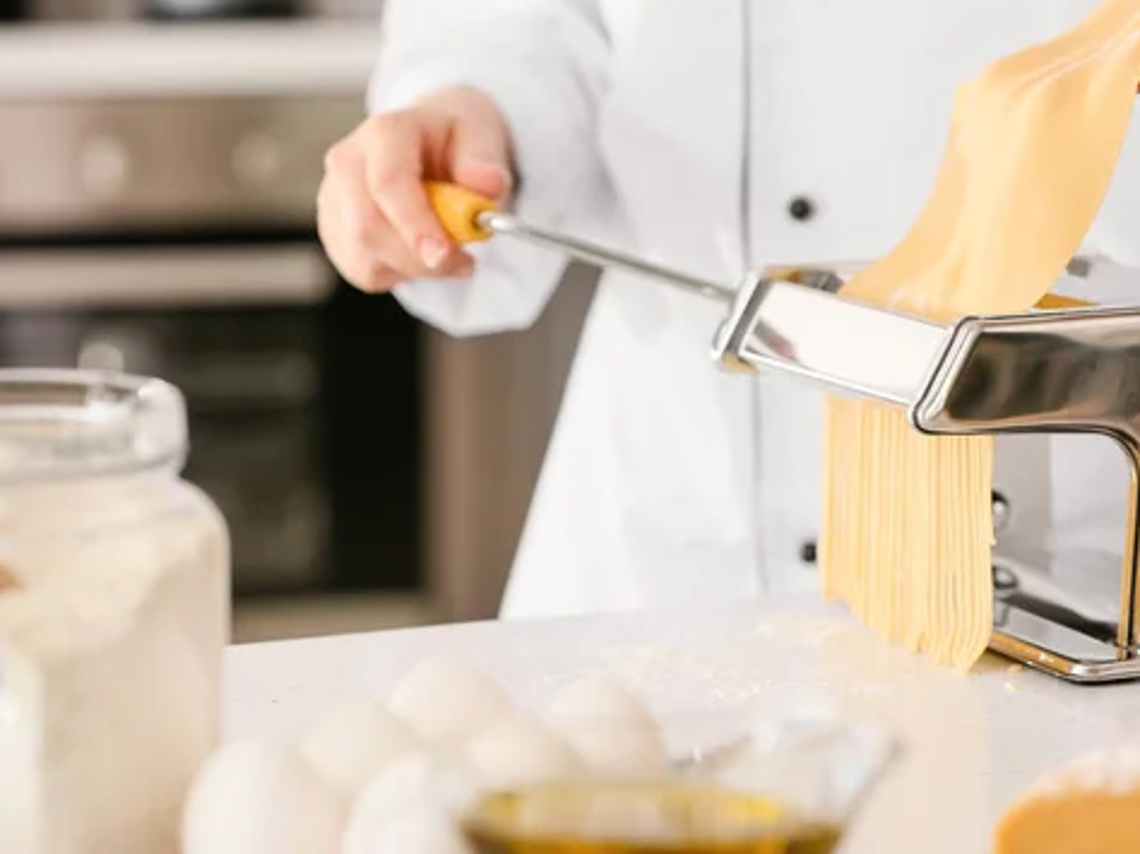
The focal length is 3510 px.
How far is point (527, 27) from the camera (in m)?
1.944
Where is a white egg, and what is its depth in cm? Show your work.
Location: (357, 744)
Endpoints: (306, 758), (410, 727)
Size in the image = √((410 - 306)² + (758 - 727)²) = 109 px
Actual size ≈ 3.6 cm
Depth = focal length × actual size / size in the image = 3510 × 3.6 / 109 = 115.9 cm
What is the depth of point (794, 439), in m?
1.864
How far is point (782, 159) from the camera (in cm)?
186.8
